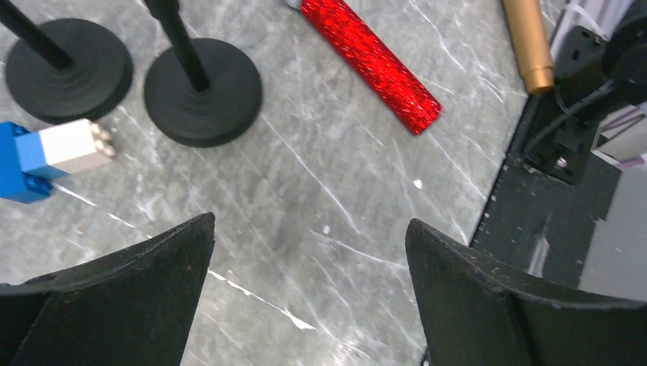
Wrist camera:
Query: Verify: TCP axis passes within 1cm of the red microphone at (329, 14). (Y/N)
Result: N
Query: How far in the gripper's pointing direction does the black clip stand at (203, 89) lie beyond the fingertips (cm)? Reply in plain English.
Result: In the pointing direction, the distance still to close between the jaws and the black clip stand at (203, 89) is 18.8cm.
Query: How far should you strafe to line up with the gold microphone at (524, 19) (cm)? Reply in plain English.
Result: Measured left/right from the fingertips, the gold microphone at (524, 19) sits 23.4cm right.
